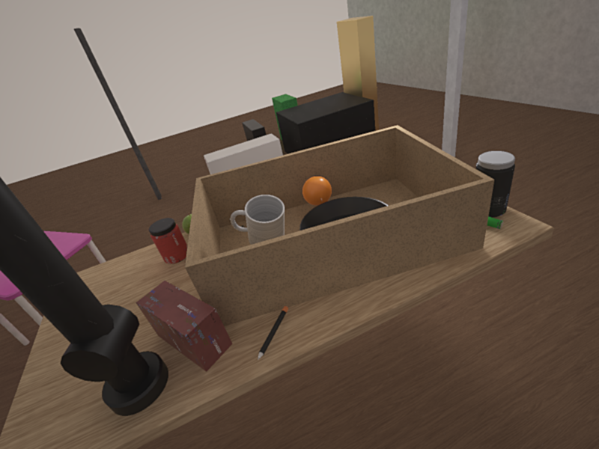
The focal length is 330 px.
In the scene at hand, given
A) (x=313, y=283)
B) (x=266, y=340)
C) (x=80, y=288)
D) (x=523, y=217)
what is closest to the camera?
(x=80, y=288)

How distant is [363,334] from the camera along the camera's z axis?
142.2 cm

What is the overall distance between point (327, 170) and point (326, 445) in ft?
2.997

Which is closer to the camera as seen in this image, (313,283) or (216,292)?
(216,292)

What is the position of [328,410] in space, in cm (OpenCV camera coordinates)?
(10.5, 67.8, 118.6)

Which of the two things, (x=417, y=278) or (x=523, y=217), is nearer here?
(x=417, y=278)

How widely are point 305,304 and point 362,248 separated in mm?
168

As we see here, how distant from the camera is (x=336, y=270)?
2.158 feet

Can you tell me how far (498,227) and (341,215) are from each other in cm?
37.8

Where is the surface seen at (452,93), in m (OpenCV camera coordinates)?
(1.013, -0.864, 2.155)

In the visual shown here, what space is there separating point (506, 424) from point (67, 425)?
1209 mm

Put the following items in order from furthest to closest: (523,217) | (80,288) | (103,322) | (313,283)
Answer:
(523,217) → (313,283) → (103,322) → (80,288)

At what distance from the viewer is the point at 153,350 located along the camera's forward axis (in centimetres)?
65.4

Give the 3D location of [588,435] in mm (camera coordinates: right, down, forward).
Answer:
(874, 638, 987)

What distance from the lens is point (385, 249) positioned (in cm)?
65.7

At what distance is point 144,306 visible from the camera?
0.611 meters

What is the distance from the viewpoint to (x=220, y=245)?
914 mm

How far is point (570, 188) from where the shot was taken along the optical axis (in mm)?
1990

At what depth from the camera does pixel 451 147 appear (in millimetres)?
2345

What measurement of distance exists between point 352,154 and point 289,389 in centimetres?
93.2

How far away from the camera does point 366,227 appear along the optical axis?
2.026ft

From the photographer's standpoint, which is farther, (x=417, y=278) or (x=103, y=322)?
(x=417, y=278)

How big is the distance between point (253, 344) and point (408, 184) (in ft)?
2.095
